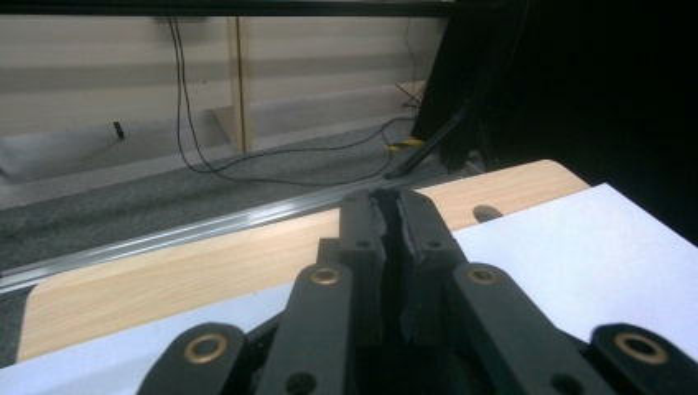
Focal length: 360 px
Q: How far from the camera would you say the point at (61, 61) is?
a. 1.796 m
b. 1.019 m
A: b.
Q: Of the point at (53, 23) and the point at (32, 232), which is a longer way from the camera?
a. the point at (53, 23)
b. the point at (32, 232)
A: b.
Q: Tell me how far into the scene the point at (66, 300) sits, measured from the camera.
a. 0.339 m
b. 0.492 m
c. 0.234 m
A: a.
Q: what is distance of the point at (674, 153) to the camera
a. 1.030 m
b. 0.549 m
A: a.
Q: camera to the point at (178, 255) distance pls
a. 0.394 m
b. 0.913 m
c. 0.600 m
A: a.
Q: What is the true 3D distance from the point at (53, 23) to the point at (32, 232)?
a. 1.266 m
b. 0.633 m
A: b.
Q: distance from camera to the point at (402, 51)?
a. 1.633 m
b. 9.442 m
c. 2.931 m
d. 5.260 m
A: a.
Q: How far apart, point to point, are the point at (61, 61) and the point at (178, 255)?
a. 2.566 m
b. 1.604 m
c. 4.106 m
d. 1.002 m
A: d.
